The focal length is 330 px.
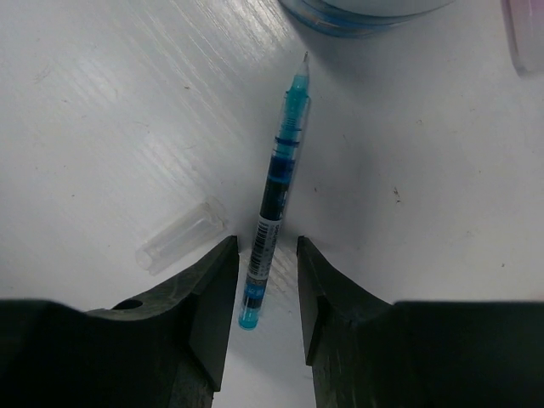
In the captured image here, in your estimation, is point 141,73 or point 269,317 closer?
point 141,73

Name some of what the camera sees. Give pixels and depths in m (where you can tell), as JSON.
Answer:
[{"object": "clear cap", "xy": [181, 236]}, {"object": "blue pen", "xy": [276, 200], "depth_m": 0.137}, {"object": "tub", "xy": [365, 10]}]

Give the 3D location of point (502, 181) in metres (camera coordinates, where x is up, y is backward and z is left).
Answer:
(0.008, -0.134, -0.091)

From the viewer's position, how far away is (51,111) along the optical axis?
0.13m

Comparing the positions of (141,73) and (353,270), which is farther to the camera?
(353,270)

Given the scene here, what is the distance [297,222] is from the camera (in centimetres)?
14.5

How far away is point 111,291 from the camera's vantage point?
16.2 centimetres

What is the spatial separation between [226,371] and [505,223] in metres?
0.15

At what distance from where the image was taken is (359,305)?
0.07 m

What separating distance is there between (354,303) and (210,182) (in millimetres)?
84

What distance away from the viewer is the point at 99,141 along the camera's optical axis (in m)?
0.14

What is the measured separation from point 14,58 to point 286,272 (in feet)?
0.45

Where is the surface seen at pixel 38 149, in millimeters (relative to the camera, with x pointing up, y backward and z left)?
(22, -137, 100)

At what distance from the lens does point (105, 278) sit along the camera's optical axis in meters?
0.16

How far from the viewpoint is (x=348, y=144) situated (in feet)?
0.43

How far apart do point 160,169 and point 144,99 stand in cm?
2.8

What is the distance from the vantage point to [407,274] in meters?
0.15

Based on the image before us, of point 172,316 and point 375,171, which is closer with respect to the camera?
point 172,316
